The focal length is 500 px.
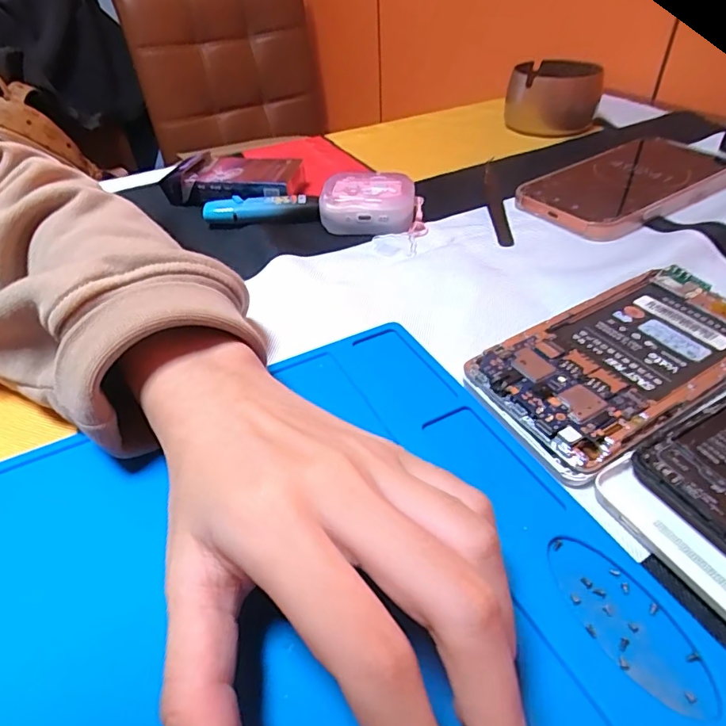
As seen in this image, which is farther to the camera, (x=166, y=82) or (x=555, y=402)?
(x=166, y=82)

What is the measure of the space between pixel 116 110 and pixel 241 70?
1.151 ft

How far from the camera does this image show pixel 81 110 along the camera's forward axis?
1170 mm

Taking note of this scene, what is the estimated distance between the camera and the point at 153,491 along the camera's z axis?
0.192m

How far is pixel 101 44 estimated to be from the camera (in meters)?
1.157

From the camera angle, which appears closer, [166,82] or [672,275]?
[672,275]

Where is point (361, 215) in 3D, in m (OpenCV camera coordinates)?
(-0.001, -0.100, 0.338)

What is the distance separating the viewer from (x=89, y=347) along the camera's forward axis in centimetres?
17.8

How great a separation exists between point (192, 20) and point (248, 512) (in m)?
1.270

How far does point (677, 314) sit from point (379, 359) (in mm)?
148

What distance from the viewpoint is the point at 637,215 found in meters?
0.329

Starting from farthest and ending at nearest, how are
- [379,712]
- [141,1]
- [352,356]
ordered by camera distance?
1. [141,1]
2. [352,356]
3. [379,712]

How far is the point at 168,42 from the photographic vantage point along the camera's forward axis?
1038 millimetres

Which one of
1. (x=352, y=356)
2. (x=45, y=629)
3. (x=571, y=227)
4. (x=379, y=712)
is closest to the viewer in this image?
(x=379, y=712)

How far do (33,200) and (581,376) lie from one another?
276 millimetres

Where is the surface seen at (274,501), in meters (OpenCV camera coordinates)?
(-0.021, 0.032, 0.116)

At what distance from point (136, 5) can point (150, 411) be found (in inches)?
45.32

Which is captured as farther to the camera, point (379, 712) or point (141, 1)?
point (141, 1)

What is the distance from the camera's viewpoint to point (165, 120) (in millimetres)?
1121

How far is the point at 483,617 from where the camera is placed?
10.2 cm

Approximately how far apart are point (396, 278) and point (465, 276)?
0.041 m

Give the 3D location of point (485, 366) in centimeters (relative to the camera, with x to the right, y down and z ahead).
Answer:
(5.4, 0.2, 21.8)

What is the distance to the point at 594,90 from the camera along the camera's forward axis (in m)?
0.472
